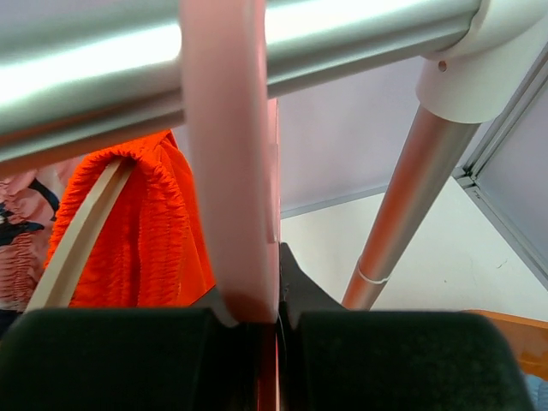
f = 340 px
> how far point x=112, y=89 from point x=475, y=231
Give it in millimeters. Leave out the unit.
727
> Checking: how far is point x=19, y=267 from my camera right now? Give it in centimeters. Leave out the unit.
19.5
